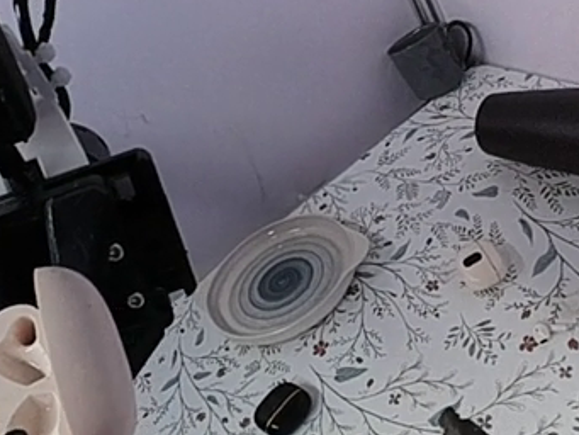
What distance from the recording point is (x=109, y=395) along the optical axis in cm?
12.1

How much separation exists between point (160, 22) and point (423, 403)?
52.8cm

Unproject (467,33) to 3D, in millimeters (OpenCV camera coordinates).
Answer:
(262, -260, 784)

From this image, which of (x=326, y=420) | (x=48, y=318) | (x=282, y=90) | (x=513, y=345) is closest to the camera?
(x=48, y=318)

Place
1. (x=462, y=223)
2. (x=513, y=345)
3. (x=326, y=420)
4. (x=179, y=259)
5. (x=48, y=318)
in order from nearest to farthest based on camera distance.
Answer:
1. (x=48, y=318)
2. (x=179, y=259)
3. (x=513, y=345)
4. (x=326, y=420)
5. (x=462, y=223)

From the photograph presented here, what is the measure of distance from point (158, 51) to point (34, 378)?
0.62 meters

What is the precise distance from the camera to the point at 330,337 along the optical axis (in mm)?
577

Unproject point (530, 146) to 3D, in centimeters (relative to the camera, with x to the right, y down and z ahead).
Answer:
(25.1, -6.8, 56.3)

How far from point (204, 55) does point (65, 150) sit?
21.39 inches

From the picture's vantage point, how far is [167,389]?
62.4 cm

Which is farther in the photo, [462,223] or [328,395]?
[462,223]

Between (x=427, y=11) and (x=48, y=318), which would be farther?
(x=427, y=11)

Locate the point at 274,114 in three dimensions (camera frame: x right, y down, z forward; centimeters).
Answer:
(-2.1, -14.2, 79.5)

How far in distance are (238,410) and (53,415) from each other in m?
0.46

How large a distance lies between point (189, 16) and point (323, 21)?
19.5 centimetres

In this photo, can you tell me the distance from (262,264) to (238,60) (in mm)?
268

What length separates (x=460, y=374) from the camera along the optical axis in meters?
0.47

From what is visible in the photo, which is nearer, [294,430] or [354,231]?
[294,430]

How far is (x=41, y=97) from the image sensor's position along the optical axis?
19.6 cm

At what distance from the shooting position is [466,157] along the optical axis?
0.68 metres

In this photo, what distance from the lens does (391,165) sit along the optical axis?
74.3 cm

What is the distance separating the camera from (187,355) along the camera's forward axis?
0.65 m

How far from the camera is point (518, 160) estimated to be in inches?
23.49
